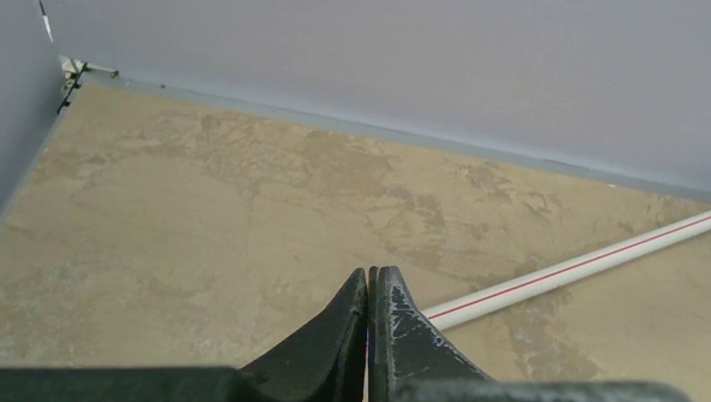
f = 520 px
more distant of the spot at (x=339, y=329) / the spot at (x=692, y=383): the spot at (x=692, y=383)
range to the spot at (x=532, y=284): 56.3 centimetres
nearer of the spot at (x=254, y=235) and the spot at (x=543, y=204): the spot at (x=254, y=235)
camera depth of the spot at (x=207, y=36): 59.7 centimetres
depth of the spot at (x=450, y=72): 59.5 centimetres
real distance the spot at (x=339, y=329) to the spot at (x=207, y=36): 56.6 centimetres
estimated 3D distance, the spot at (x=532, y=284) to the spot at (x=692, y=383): 21.3 centimetres
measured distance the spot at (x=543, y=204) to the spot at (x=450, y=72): 21.1 centimetres
